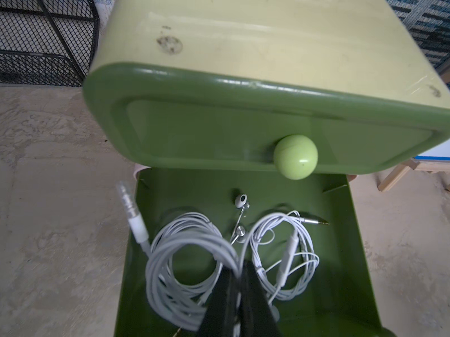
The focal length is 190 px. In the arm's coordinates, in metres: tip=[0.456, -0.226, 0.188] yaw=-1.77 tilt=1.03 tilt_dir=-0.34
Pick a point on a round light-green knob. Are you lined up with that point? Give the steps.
Round light-green knob: pixel (296, 151)
Going straight down, the gripper lands at: (239, 270)
Gap right in the picture ~ 0.023 m
Gap up in the picture ~ 0.049 m
Picture right, in the arm's axes = (cos(yaw), sin(yaw)) = (cos(-1.77), sin(-1.77)) = (-0.198, -0.980)
Picture up, in the arm's axes = (-sin(yaw), cos(yaw)) = (0.980, -0.198)
Move = gap right * picture right + gap up * picture up = 0.023 * (-0.198, -0.980) + 0.049 * (0.980, -0.198) = (0.043, -0.032) m
New position = tip + move = (0.456, -0.226) + (0.043, -0.032) = (0.499, -0.258) m
Length of the move = sqrt(0.043**2 + (-0.032)**2) = 0.054 m
Lined up (within 0.02 m)? 0.054 >= 0.02, so no
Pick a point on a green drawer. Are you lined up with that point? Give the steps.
Green drawer: pixel (333, 309)
Going straight down, the gripper lands at: (239, 270)
Gap right in the picture ~ 0.115 m
Gap up in the picture ~ -0.025 m
Picture right, in the arm's axes = (cos(yaw), sin(yaw)) = (cos(-1.77), sin(-1.77)) = (-0.198, -0.980)
Picture up, in the arm's axes = (-sin(yaw), cos(yaw)) = (0.980, -0.198)
Move = gap right * picture right + gap up * picture up = 0.115 * (-0.198, -0.980) + (-0.025) * (0.980, -0.198) = (-0.047, -0.108) m
New position = tip + move = (0.456, -0.226) + (-0.047, -0.108) = (0.409, -0.334) m
Length of the move = sqrt((-0.047)**2 + (-0.108)**2) = 0.118 m
Lined up (within 0.02 m)? 0.118 >= 0.02, so no
